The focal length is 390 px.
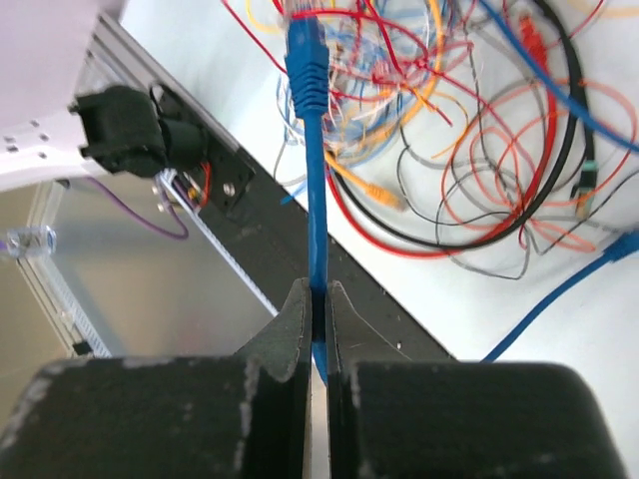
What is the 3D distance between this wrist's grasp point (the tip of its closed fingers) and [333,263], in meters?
0.28

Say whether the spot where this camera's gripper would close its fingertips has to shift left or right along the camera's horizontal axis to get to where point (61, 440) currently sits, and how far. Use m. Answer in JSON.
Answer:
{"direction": "left", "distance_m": 0.019}

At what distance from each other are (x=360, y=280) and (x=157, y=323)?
370mm

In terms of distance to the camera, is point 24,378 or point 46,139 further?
point 24,378

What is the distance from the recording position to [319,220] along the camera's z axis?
0.407ft

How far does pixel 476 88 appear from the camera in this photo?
1.109 ft

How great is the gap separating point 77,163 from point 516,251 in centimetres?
42.7

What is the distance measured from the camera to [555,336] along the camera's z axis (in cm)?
32.5

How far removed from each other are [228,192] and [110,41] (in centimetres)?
34.7

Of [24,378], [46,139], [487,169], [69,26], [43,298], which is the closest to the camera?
[487,169]

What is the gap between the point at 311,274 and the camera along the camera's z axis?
0.13 metres

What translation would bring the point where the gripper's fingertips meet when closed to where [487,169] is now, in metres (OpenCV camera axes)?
(0.144, -0.080, 0.189)

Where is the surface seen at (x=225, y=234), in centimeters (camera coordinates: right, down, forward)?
(-12.9, -1.0, 50.9)

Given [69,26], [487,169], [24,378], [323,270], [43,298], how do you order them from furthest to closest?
1. [24,378]
2. [43,298]
3. [69,26]
4. [487,169]
5. [323,270]

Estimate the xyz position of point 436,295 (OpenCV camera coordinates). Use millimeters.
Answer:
(109, 52, 375)

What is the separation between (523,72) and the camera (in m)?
0.32

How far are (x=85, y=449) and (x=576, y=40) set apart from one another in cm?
38.3

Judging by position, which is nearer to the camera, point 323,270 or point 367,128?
point 323,270

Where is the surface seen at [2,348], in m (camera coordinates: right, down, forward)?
(-0.798, 0.265, 0.958)

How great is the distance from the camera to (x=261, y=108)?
464 mm

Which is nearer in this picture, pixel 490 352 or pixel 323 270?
pixel 323 270

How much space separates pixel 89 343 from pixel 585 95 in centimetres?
82.5

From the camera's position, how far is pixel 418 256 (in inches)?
14.85

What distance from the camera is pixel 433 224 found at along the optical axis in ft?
1.21

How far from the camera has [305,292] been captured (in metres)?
0.12

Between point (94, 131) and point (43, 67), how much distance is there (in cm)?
34.5

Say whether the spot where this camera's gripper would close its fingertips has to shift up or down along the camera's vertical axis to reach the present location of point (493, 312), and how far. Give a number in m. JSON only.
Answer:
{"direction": "down", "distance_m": 0.047}
